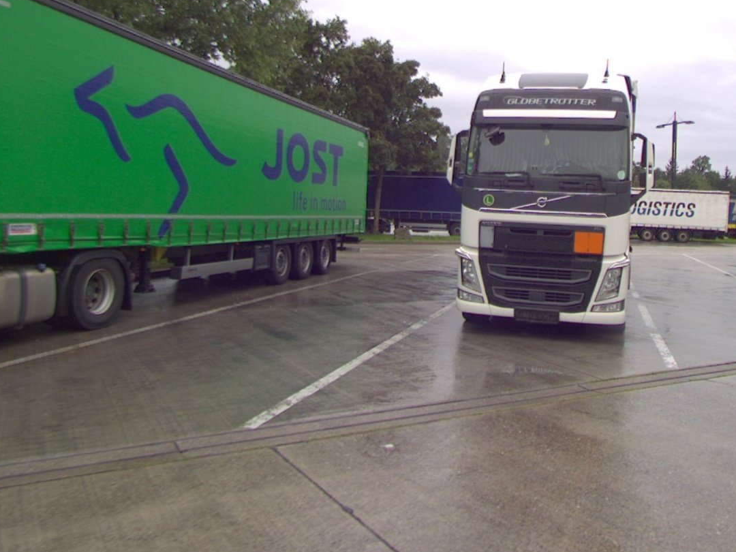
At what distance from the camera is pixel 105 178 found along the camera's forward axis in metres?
9.20

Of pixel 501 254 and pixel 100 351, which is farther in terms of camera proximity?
pixel 501 254

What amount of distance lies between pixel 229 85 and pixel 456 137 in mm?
4516

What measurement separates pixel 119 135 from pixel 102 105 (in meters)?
0.48

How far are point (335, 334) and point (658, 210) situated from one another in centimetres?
4690

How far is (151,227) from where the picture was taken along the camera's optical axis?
1026 centimetres

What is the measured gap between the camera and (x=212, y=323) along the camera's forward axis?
31.3ft

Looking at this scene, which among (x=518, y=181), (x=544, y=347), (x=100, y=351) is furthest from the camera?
(x=518, y=181)

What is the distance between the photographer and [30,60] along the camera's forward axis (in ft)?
25.7

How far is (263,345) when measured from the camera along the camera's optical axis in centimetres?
839

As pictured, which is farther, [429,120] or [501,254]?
[429,120]

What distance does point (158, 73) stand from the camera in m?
10.1

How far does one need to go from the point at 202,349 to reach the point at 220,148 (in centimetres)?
495

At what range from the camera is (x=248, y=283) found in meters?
14.6

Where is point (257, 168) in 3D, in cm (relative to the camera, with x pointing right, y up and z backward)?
(-212, 202, -1331)

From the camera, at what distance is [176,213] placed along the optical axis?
426 inches

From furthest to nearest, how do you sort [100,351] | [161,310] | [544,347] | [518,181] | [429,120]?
[429,120]
[161,310]
[518,181]
[544,347]
[100,351]

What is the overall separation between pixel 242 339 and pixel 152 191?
2.93m

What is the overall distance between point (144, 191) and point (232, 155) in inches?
102

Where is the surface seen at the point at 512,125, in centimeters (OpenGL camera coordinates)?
(209, 209, -956)

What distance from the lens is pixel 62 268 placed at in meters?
8.81

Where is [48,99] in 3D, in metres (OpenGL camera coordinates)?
(-3.75, 2.00, -8.17)

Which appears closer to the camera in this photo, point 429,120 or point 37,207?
point 37,207
